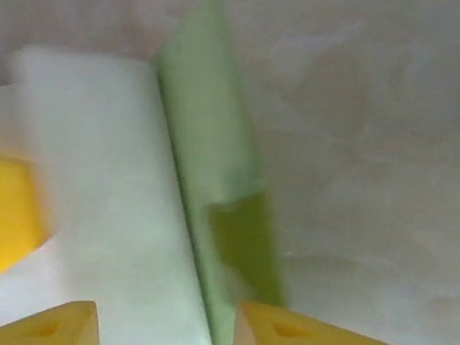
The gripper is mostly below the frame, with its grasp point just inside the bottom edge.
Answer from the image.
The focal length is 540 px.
Operator: Does the green cover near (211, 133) lie left or right of the jaws?
Robot: Right.
